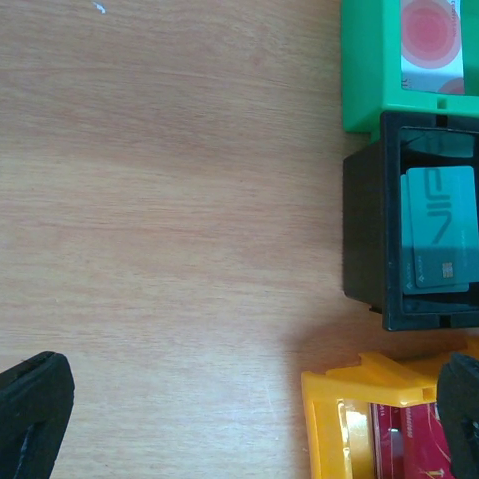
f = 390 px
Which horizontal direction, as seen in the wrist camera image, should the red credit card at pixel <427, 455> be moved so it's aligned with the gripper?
left
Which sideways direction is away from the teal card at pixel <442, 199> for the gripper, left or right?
left
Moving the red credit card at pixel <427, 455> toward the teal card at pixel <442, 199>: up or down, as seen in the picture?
up
